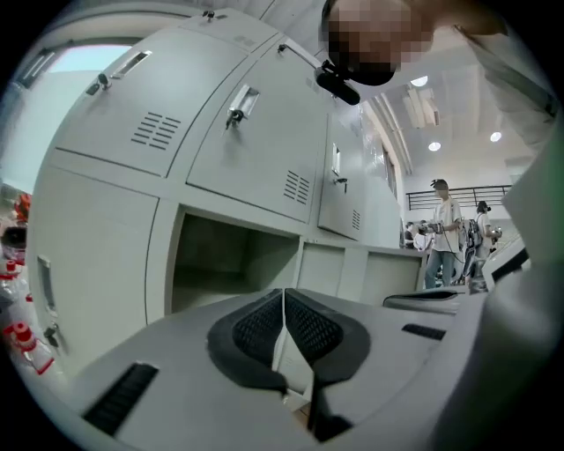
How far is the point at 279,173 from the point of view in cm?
26.2

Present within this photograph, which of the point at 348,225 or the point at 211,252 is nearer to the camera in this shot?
the point at 348,225

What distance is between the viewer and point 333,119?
0.400 metres

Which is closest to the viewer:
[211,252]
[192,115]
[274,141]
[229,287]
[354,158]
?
[192,115]

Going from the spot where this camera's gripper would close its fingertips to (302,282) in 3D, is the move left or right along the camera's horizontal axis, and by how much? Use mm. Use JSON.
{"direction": "right", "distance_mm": 36}

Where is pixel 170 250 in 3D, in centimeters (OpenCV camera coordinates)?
(-16.4, 3.8, 15.9)

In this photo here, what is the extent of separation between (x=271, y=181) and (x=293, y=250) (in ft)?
0.600

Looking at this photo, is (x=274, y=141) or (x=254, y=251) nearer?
(x=274, y=141)

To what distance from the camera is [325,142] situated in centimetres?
35.8

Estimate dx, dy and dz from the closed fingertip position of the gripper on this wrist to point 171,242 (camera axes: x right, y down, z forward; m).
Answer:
(-0.169, -0.028, 0.049)

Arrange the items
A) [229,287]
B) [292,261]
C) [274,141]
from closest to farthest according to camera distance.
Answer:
[274,141]
[292,261]
[229,287]

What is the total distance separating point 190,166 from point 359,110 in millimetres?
1018

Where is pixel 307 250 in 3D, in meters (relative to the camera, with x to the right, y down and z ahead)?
(0.056, 0.057, 0.290)

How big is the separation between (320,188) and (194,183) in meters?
0.282

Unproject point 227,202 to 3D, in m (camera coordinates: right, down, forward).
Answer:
(-0.089, -0.037, 0.204)

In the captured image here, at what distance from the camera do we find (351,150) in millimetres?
457

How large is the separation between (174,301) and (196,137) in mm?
330

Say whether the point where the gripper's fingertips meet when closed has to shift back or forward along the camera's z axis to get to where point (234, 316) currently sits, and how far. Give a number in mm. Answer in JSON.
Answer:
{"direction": "back", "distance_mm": 51}

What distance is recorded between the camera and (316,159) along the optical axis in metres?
0.329

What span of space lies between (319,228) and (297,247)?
0.237ft

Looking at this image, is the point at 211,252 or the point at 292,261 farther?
the point at 211,252

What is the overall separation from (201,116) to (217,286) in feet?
1.471

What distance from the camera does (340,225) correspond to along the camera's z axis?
378 mm

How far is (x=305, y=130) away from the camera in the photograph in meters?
0.309

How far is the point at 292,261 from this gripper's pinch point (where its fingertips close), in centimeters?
22.9

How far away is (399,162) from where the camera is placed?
13.490 ft

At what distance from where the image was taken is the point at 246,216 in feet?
0.727
